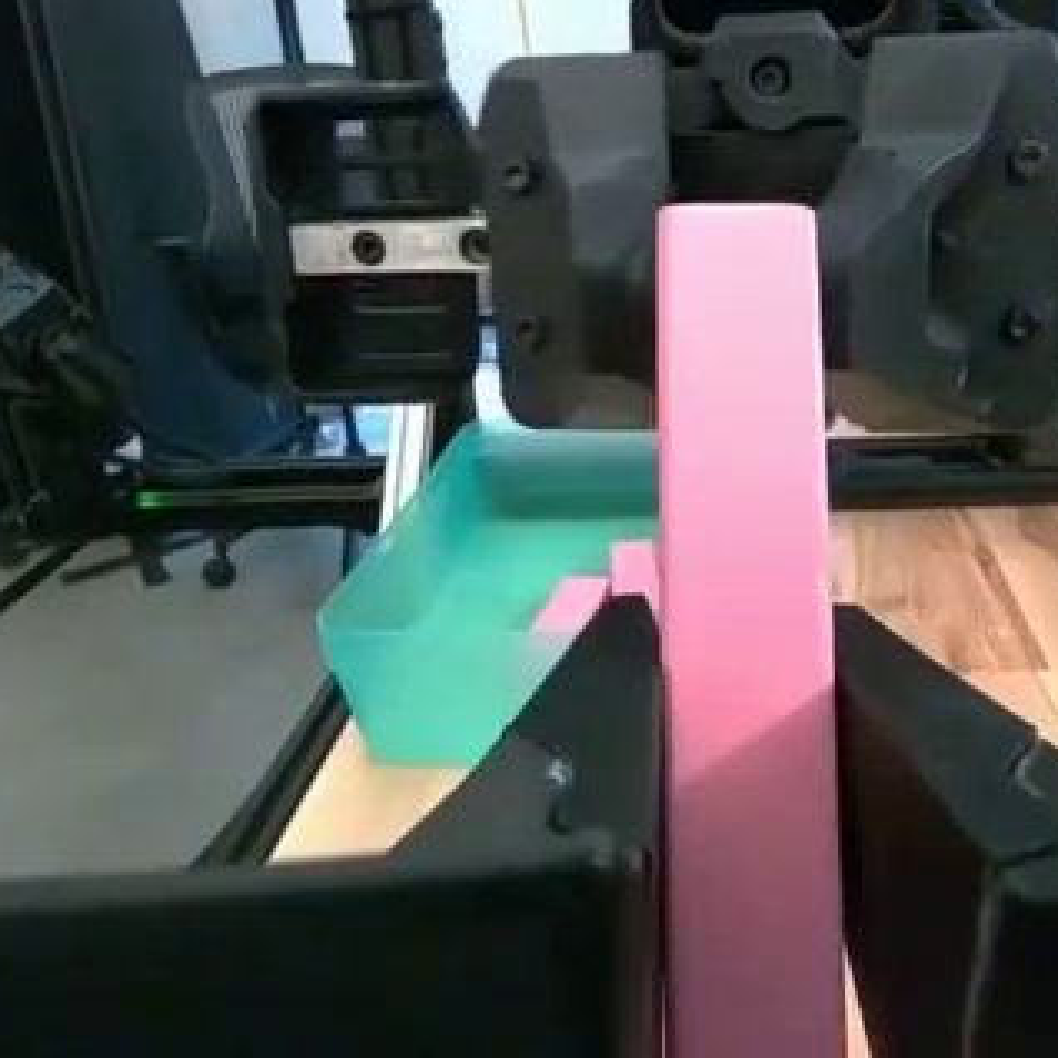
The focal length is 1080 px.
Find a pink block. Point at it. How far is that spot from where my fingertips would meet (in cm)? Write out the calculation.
Where the fingertips would meet: pixel (778, 646), depth ≈ 10.9 cm
Pink block: pixel (740, 434), depth ≈ 9.3 cm
Forward = object depth − fingertip depth = 9.3 − 10.9 = -1.6 cm
Right of the fingertips ≈ -0.5 cm
Down from the fingertips ≈ -2.1 cm
Distance = √(forward² + right² + down²) = √((-1.6)² + (-0.5)² + (-2.1)²) = 2.7 cm
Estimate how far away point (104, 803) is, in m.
1.82
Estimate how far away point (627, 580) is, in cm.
54.9
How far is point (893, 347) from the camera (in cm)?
13.1
